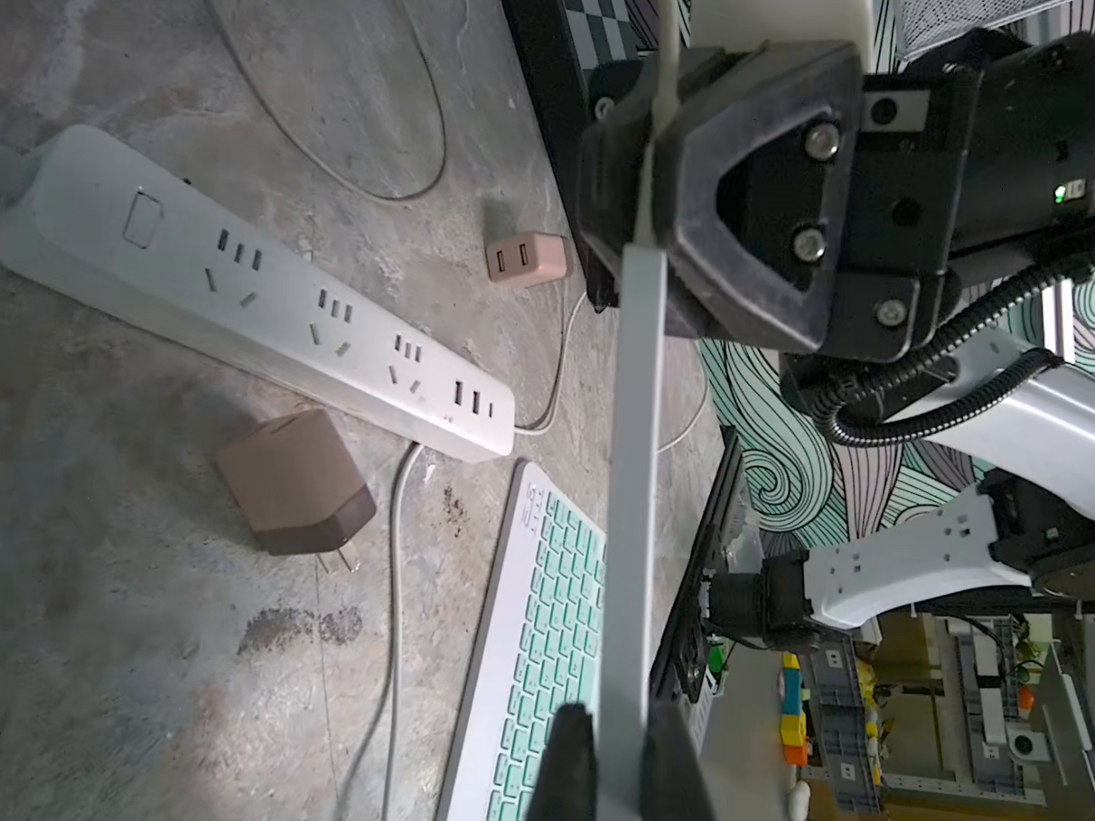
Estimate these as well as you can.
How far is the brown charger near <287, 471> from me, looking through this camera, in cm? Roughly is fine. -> 21 cm.
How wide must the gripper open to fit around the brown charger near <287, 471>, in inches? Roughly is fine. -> 2 in.
